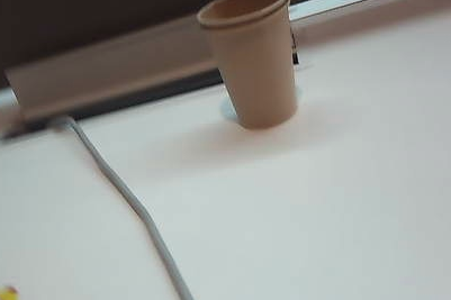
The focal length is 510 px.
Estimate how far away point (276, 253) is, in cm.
31.3
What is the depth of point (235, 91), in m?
0.44
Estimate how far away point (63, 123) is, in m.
0.62
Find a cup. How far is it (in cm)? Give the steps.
Pixel: (253, 55)
Edge pixels: (220, 72), (292, 44)
Apparent size = √((292 - 220)² + (72 - 44)²) = 77 px
True size ≈ 6.1 cm
Distance from the camera = focal length × true size / apparent size = 510 × 6.1 / 77 = 40.4 cm
